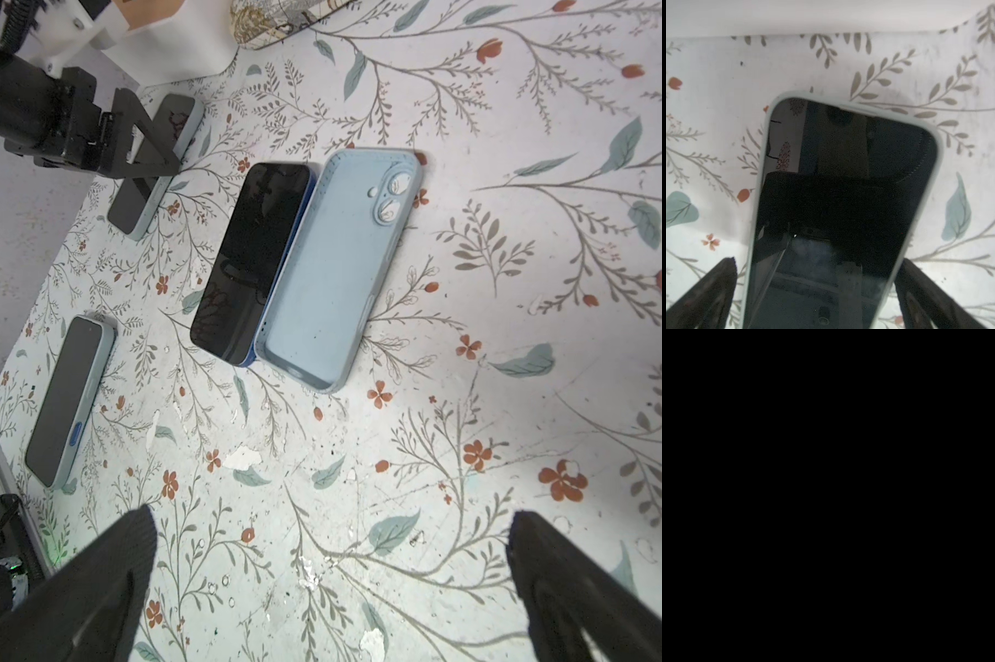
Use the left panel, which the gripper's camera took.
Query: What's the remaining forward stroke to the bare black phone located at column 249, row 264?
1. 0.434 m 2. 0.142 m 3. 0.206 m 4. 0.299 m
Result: 3
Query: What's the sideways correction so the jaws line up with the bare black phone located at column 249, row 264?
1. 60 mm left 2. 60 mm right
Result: 1
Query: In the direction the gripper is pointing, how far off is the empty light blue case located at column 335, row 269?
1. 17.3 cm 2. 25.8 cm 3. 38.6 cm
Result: 1
